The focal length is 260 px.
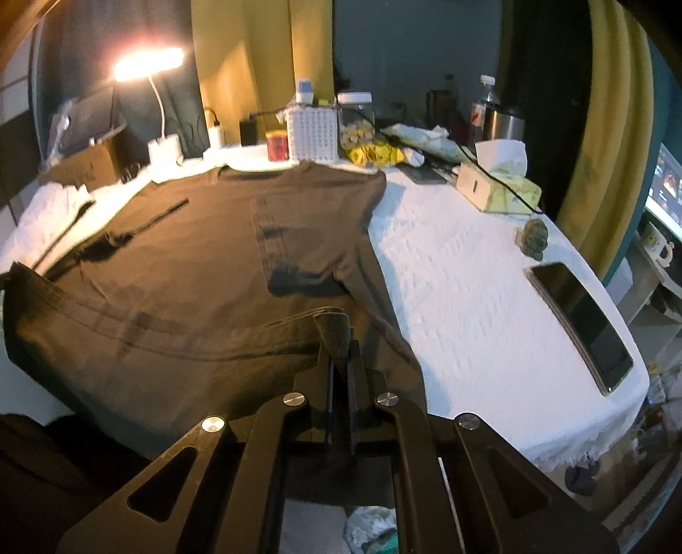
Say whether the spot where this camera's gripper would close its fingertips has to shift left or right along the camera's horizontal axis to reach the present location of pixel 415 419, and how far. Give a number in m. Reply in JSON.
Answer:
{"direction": "right", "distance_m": 0.021}

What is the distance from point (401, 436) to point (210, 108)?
69.5cm

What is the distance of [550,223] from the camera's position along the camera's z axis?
1.085 feet

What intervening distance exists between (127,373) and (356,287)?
0.204 m

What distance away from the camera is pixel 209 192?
38.4 centimetres

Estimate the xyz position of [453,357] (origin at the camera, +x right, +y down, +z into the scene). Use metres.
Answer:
(0.085, 0.059, 0.174)

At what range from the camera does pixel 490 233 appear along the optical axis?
0.297 metres

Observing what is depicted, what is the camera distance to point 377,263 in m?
0.238

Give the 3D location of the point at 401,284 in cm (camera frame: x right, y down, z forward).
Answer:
(5.7, 0.6, 23.2)

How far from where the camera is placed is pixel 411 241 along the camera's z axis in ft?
0.923

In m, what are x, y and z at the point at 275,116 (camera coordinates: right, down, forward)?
(-0.142, -0.370, 0.508)

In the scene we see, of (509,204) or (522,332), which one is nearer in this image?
(522,332)

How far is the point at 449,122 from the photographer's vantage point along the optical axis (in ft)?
2.160

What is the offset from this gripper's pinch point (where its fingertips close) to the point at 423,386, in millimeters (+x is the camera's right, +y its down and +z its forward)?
(54, 34, 25)

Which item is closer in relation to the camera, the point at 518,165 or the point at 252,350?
the point at 252,350

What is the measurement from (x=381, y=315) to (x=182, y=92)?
68.1cm

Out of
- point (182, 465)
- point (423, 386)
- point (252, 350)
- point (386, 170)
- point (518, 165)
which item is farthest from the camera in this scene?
point (386, 170)

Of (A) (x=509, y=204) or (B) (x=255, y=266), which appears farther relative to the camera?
(A) (x=509, y=204)

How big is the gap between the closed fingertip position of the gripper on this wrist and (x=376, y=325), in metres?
0.067

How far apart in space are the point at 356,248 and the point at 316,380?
180mm

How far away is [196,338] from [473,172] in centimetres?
41.1

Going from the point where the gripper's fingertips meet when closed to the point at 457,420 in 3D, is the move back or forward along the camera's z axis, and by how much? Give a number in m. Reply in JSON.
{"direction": "back", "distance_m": 0.067}

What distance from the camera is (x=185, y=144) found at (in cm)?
54.8

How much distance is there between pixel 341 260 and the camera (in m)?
0.240

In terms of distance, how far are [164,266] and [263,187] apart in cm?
20.2

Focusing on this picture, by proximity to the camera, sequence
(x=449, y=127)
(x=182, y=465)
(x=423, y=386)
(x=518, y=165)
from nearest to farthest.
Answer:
(x=182, y=465) < (x=423, y=386) < (x=518, y=165) < (x=449, y=127)

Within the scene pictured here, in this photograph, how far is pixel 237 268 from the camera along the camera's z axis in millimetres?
246
